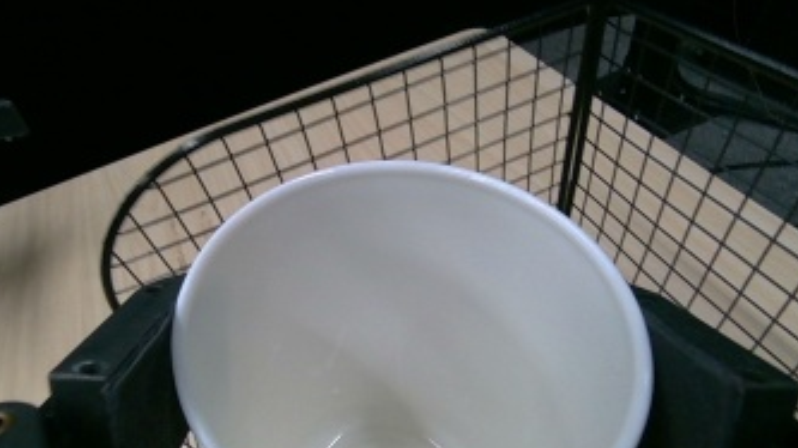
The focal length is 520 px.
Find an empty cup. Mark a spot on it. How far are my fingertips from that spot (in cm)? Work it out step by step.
Where the fingertips would meet: at (380, 296), depth ≈ 11.2 cm
Empty cup: at (408, 338), depth ≈ 11.5 cm
Ahead = object depth - fingertip depth = 11.5 - 11.2 = 0.3 cm
Right of the fingertips ≈ 0.6 cm
Down from the fingertips ≈ 1.0 cm
Total distance = sqrt(ahead^2 + right^2 + down^2) = sqrt(0.3^2 + 0.6^2 + 1.0^2) = 1.2 cm
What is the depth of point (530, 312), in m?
0.091
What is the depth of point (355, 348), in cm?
11.7
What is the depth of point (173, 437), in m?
0.077
